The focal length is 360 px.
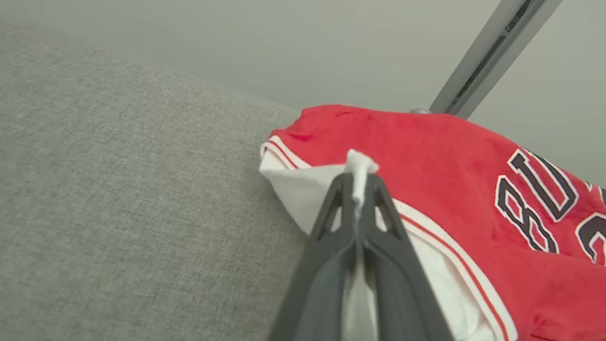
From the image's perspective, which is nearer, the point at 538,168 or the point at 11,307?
the point at 11,307

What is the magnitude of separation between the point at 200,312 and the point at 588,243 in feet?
0.832

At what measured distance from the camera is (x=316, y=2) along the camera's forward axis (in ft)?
1.601

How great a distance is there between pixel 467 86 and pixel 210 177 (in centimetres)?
47.4

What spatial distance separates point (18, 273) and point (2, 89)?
11.2 centimetres

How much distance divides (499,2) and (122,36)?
0.552m

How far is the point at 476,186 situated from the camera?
0.667ft

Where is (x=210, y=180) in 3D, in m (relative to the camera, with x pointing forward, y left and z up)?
(0.195, 0.046, -0.005)

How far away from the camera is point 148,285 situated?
0.149 m

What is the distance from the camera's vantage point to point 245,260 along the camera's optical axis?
167 mm

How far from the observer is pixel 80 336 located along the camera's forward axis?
0.435 feet

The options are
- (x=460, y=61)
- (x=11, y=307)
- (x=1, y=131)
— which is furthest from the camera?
(x=460, y=61)

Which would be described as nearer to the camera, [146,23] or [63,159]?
[63,159]

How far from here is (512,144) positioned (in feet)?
0.746

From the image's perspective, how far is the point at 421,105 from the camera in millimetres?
570

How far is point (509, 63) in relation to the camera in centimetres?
47.8

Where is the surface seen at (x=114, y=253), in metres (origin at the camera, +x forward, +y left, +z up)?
(0.156, 0.073, -0.033)
